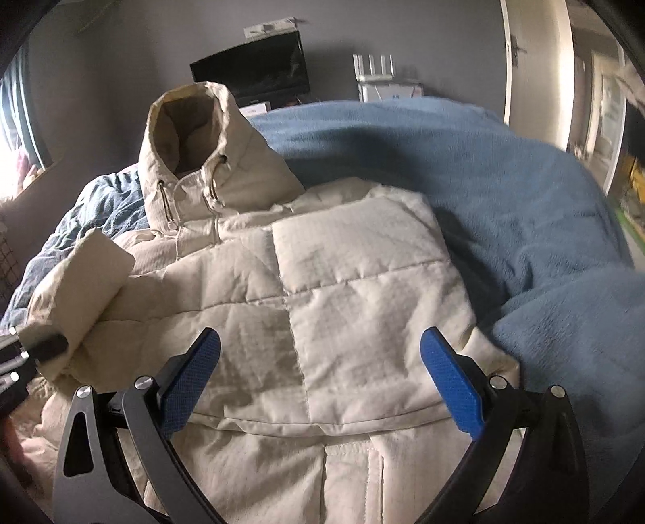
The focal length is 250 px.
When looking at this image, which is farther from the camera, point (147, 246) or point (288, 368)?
point (147, 246)

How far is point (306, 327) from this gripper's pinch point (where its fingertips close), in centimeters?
3.9

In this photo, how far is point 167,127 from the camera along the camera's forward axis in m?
0.333

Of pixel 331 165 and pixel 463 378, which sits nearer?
pixel 463 378

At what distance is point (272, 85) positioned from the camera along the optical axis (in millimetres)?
1217

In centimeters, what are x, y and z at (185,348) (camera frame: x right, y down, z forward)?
(-10.2, 6.3, 15.9)

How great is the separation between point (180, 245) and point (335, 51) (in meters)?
1.571

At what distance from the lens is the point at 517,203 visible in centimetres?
24.0

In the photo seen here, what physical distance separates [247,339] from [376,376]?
0.090 meters

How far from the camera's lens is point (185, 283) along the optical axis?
0.211 metres

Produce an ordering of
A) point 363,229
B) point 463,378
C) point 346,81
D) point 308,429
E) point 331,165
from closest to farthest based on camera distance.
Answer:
point 463,378 < point 308,429 < point 363,229 < point 331,165 < point 346,81

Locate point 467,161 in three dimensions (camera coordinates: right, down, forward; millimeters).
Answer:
(216, -152, 301)

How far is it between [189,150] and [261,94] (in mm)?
1250

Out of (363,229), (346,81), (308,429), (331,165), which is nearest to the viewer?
(308,429)

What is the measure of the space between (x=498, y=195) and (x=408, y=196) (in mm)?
138

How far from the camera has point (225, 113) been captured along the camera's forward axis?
26.2cm

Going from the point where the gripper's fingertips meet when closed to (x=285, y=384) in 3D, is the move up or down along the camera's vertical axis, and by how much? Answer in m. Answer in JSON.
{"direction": "down", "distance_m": 0.041}

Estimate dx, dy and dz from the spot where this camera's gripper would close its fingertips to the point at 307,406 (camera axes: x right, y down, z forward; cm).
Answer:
(-0.9, 5.1, 0.5)

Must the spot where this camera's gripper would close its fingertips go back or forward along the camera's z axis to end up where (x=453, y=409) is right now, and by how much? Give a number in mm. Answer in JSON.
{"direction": "back", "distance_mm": 60}

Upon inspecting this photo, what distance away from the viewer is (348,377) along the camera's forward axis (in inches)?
5.56

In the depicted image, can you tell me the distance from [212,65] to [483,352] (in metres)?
1.767

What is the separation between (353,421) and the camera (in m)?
0.119

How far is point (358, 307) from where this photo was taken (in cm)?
16.7

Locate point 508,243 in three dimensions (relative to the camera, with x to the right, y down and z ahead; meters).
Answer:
(0.207, -0.022, 0.217)

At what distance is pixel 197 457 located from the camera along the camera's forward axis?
111 mm

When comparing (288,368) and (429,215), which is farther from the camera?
(429,215)

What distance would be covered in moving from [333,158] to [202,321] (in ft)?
1.124
